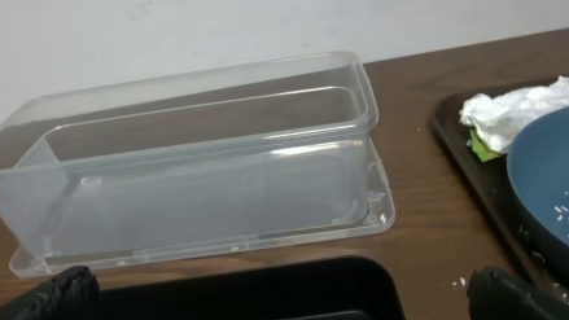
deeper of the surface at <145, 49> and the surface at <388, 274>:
The surface at <145, 49>
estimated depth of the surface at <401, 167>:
15in
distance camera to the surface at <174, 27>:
22in
